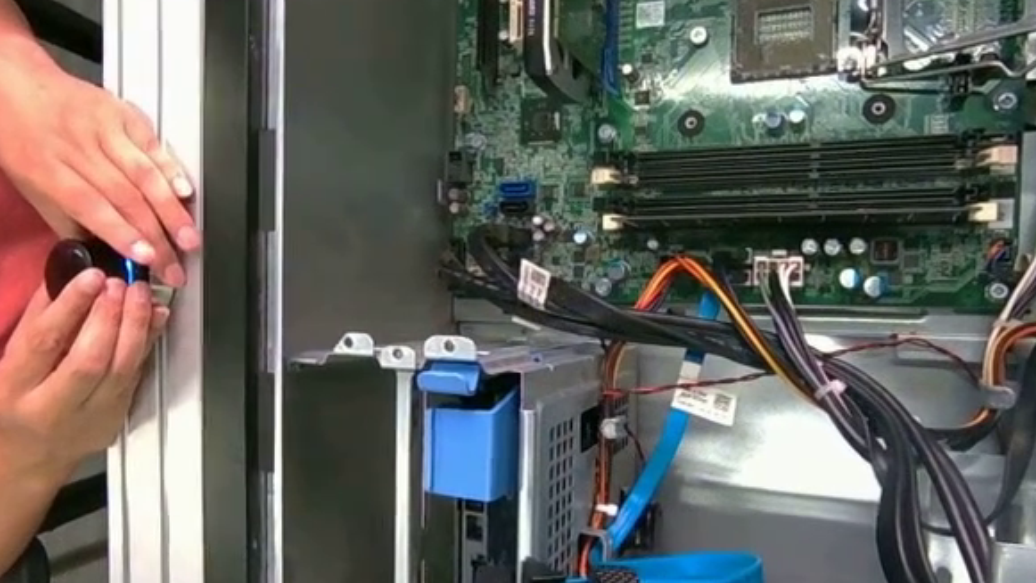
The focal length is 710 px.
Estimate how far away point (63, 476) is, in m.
0.52
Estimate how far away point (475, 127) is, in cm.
36.1
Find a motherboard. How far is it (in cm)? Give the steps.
Position in the image: (746, 79)
Edge pixels: (455, 92), (1032, 100)
Span in pixels = sqrt((1032 - 455)^2 + (100 - 92)^2) = 577 px
Actual span: about 24.7 cm
Depth = focal length * actual span / span in pixels = 710 * 24.7 / 577 = 30.4 cm
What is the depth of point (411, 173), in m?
0.33
